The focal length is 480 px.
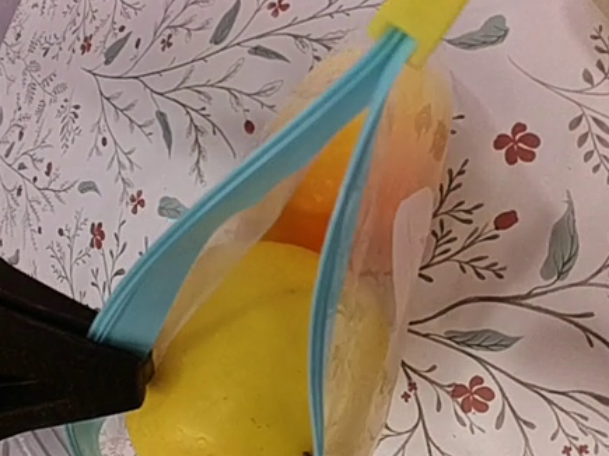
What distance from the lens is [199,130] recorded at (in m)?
0.254

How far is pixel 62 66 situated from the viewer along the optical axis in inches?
14.10

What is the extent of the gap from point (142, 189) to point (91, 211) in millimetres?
55

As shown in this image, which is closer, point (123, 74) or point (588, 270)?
point (588, 270)

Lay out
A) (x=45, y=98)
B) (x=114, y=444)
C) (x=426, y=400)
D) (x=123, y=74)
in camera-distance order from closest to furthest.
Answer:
1. (x=426, y=400)
2. (x=114, y=444)
3. (x=123, y=74)
4. (x=45, y=98)

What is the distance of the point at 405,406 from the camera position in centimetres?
17.8

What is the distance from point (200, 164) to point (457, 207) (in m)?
0.138

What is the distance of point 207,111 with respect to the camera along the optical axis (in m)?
0.253

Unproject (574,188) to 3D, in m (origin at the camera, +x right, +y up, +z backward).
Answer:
(0.097, 0.015, -0.153)

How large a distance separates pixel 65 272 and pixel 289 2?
0.777 feet

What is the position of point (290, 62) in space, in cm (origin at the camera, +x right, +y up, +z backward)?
(-0.7, 8.2, -22.7)

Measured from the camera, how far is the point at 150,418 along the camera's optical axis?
4.00 inches

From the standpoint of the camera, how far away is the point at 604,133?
0.148 meters

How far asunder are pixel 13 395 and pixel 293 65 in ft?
0.622

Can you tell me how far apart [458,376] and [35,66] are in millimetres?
440

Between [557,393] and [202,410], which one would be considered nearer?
[202,410]

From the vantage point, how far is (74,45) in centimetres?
35.1

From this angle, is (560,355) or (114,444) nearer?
(560,355)

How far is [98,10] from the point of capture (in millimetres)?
339

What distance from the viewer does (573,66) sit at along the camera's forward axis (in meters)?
0.156

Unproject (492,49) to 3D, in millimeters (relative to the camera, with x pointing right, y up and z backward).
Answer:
(76, 72, -174)

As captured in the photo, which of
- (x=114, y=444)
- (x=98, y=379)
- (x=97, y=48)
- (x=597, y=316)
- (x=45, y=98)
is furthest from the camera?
(x=45, y=98)

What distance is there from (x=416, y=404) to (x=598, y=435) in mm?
72
